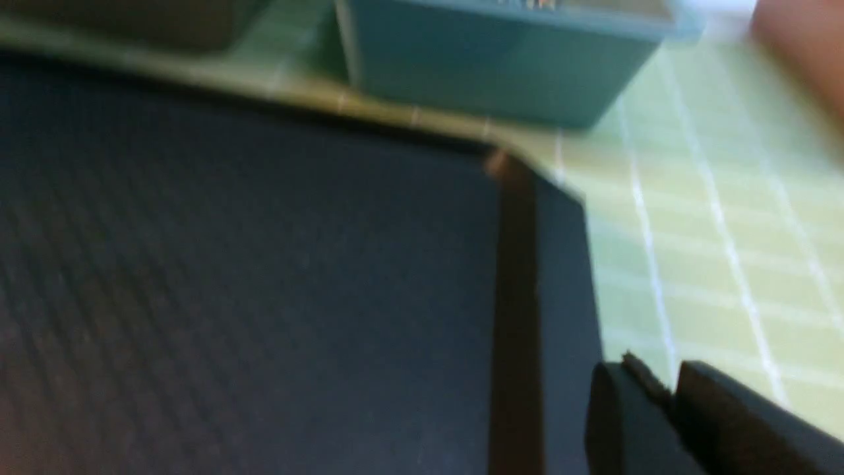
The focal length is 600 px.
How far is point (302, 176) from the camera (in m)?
0.339
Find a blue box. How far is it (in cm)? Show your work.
Pixel: (502, 73)
Opposite edges: (347, 64), (642, 64)
Span in pixels = 642 - 347 = 295 px
True span ≈ 17.7 cm
Distance from the camera = focal length * true span / span in pixels = 600 * 17.7 / 295 = 36.0 cm
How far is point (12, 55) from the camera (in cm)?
36.6
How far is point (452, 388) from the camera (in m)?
0.249
